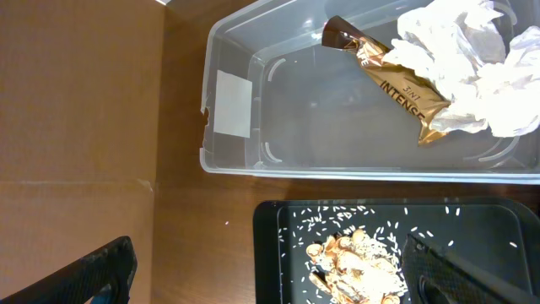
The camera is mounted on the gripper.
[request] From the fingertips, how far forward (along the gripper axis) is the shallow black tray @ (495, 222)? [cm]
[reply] Approximately 11.2 centimeters.
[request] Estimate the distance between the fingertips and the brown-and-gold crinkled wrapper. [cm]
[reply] Approximately 23.0 centimeters.
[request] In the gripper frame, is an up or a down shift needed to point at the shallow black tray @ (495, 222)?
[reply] Down.
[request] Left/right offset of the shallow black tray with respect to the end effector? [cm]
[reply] 19.3 centimeters to the right.
